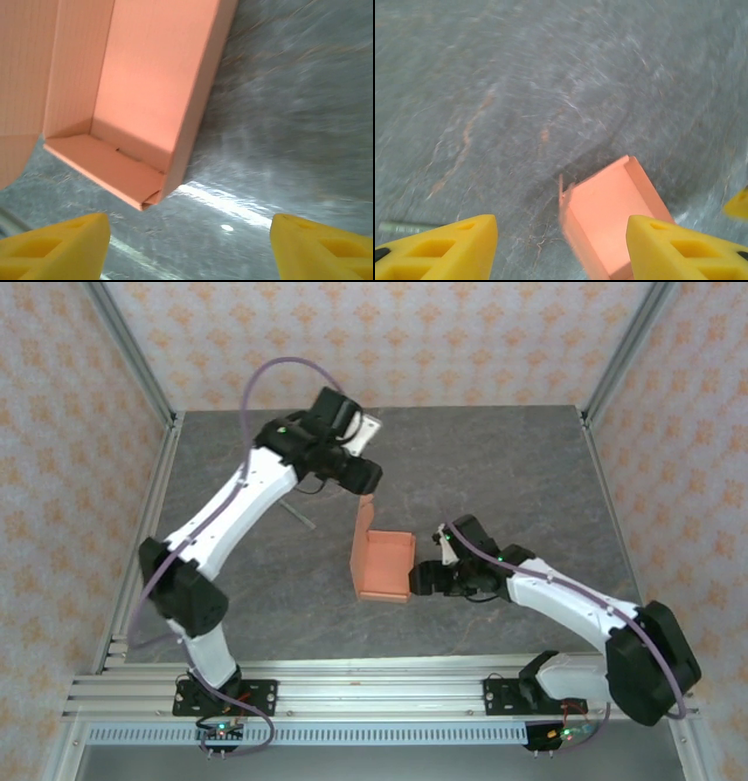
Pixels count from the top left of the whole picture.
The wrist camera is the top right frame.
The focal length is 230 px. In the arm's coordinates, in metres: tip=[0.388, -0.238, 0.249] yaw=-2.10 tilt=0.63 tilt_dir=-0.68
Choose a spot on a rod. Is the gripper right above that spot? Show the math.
Rod: pixel (401, 226)
Where the gripper would land: (546, 193)
Gap right in the image: about -0.198 m
Gap up in the image: about -0.042 m
Image right, in the arm's axes = (cos(yaw), sin(yaw)) = (cos(-2.10), sin(-2.10)) = (-0.505, -0.863)
Image up, in the arm's axes = (-sin(yaw), cos(yaw)) = (0.863, -0.505)
Move = gap right * image right + gap up * image up = -0.198 * (-0.505, -0.863) + (-0.042) * (0.863, -0.505) = (0.064, 0.192) m
Goal = tip + move = (0.388, -0.238) + (0.064, 0.192) = (0.452, -0.046) m
Distance to move = sqrt(0.064^2 + 0.192^2) = 0.202 m
Lined up (within 0.02 m)? 0.202 >= 0.02, so no
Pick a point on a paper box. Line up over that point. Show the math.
Paper box: pixel (611, 218)
Where the gripper would land: (546, 193)
Gap right in the image: about 0.091 m
Gap up in the image: about -0.037 m
Image right, in the arm's axes = (cos(yaw), sin(yaw)) = (cos(-2.10), sin(-2.10)) = (-0.505, -0.863)
Image up, in the arm's axes = (-sin(yaw), cos(yaw)) = (0.863, -0.505)
Move = gap right * image right + gap up * image up = 0.091 * (-0.505, -0.863) + (-0.037) * (0.863, -0.505) = (-0.078, -0.060) m
Goal = tip + move = (0.388, -0.238) + (-0.078, -0.060) = (0.310, -0.298) m
Distance to move = sqrt((-0.078)^2 + (-0.060)^2) = 0.098 m
Lined up already (within 0.02 m)? 0.098 >= 0.02, so no
